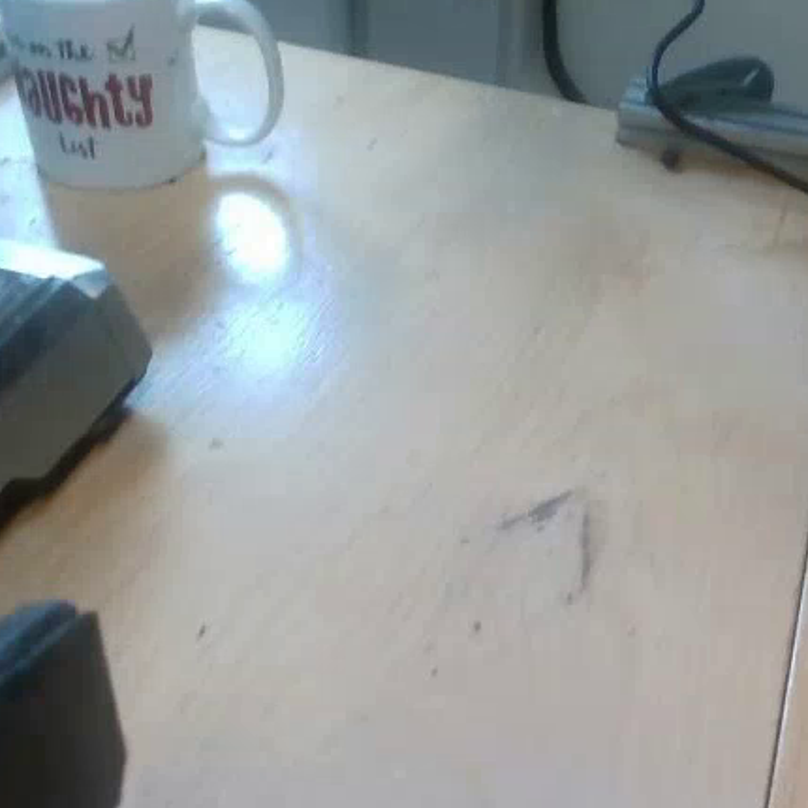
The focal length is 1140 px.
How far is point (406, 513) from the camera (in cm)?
39.1
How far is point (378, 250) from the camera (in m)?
0.515
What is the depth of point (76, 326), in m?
0.389
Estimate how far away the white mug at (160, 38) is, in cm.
50.7
